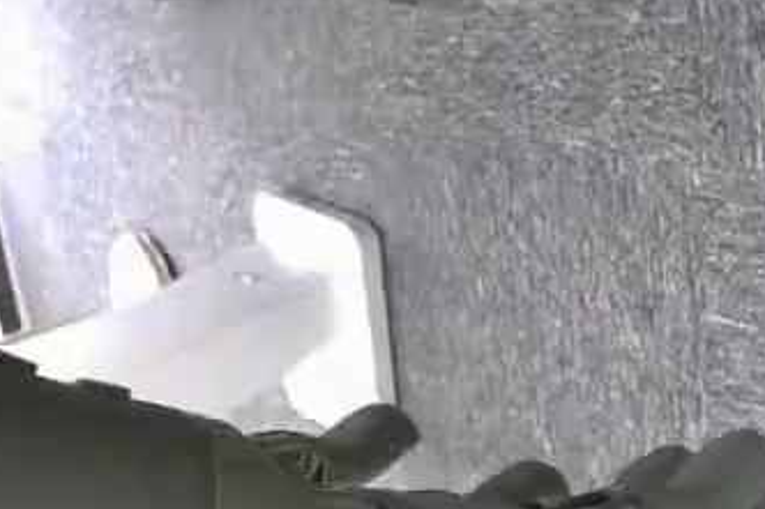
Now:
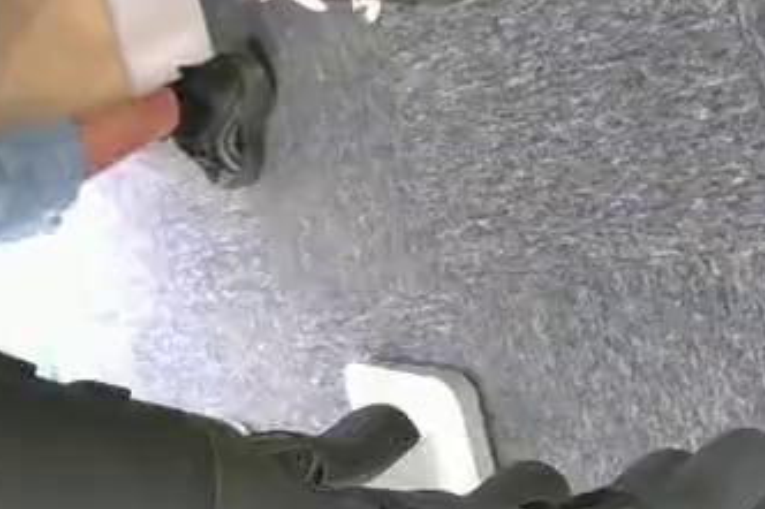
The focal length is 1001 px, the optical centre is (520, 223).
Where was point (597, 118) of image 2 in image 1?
[533, 1]
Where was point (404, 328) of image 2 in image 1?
[318, 167]
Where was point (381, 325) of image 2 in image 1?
[295, 161]
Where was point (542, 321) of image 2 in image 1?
[452, 185]
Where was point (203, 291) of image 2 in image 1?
[121, 95]
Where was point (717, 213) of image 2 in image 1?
[632, 115]
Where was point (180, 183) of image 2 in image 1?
out of view
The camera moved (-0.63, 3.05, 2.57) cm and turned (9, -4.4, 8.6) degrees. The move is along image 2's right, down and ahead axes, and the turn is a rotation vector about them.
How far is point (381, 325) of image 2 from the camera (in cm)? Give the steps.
Match in image 1: (295, 161)
Lens distortion: small
Without the rotation = (295, 161) rotated by (-9, 4.4, -8.6) degrees = (379, 346)
Disparity in y = 346 - 325 = 21 px
Pixels from centre = 346 - 223 = 123 px
Depth = (focal length · move down - pixels from centre · move ahead) / disparity = (1001 · 3.05 - 123 · 2.57) / 21 = (3053.05 - 316.11) / 21 = 2736.94 / 21 = 130.3 cm
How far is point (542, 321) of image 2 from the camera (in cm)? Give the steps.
Match in image 1: (452, 185)
Lens distortion: small
Without the rotation = (452, 185) rotated by (-9, 4.4, -8.6) degrees = (536, 347)
Disparity in y = 347 - 321 = 26 px
Pixels from centre = 347 - 223 = 124 px
Depth = (focal length · move down - pixels from centre · move ahead) / disparity = (1001 · 3.05 - 124 · 2.57) / 26 = (3053.05 - 318.68) / 26 = 2734.37 / 26 = 105.2 cm
